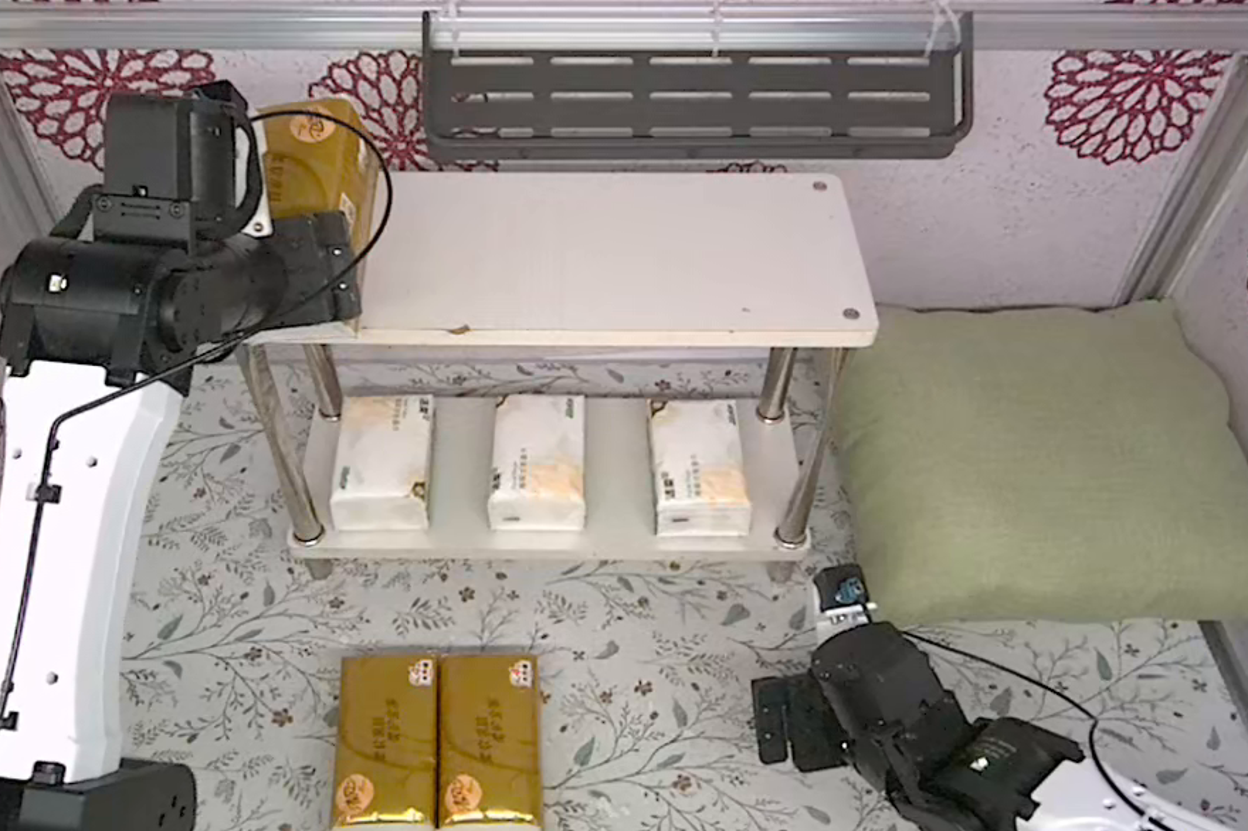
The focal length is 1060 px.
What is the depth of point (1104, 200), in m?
1.13
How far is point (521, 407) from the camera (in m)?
1.04
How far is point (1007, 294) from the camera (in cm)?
122.4
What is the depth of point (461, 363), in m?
1.25
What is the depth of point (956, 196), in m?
1.13
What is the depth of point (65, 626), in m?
0.45
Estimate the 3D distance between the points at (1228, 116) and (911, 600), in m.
0.57
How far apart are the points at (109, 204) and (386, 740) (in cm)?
50.2
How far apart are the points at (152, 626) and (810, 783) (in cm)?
63.5
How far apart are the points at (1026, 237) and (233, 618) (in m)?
0.94
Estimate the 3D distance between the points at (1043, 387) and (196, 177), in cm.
82.9
